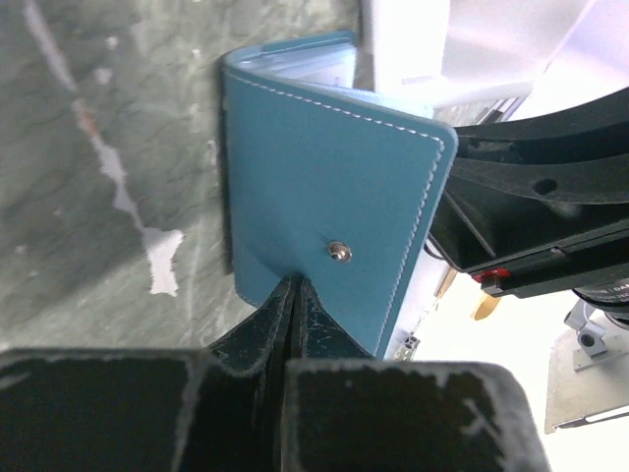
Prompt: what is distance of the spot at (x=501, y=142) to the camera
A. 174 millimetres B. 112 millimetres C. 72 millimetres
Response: A

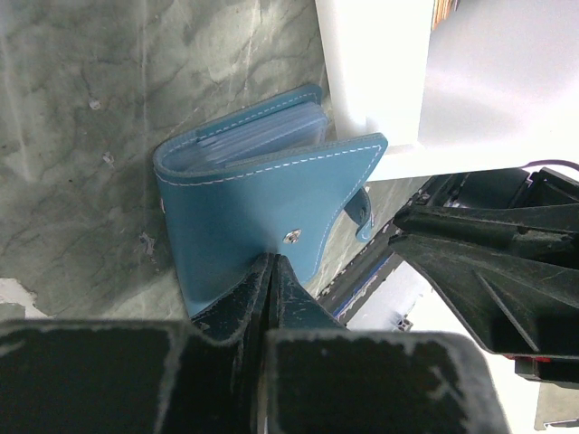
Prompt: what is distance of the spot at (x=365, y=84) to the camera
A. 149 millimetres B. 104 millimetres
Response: B

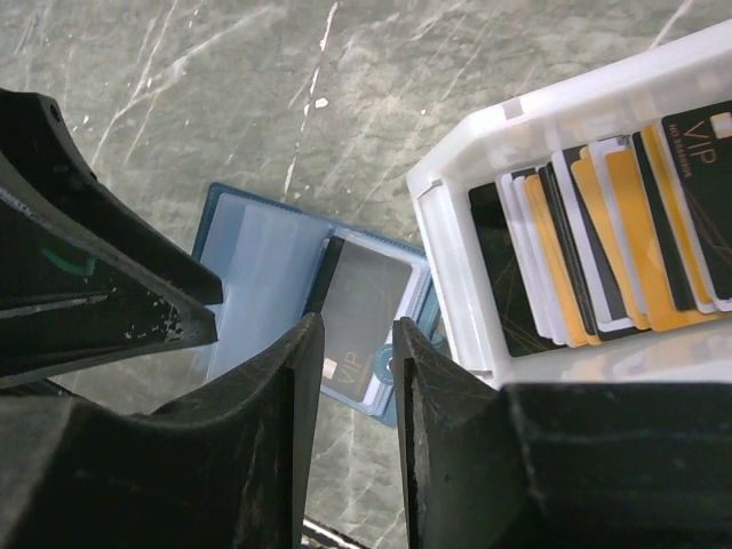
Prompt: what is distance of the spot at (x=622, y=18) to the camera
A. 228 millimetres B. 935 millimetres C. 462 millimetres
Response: A

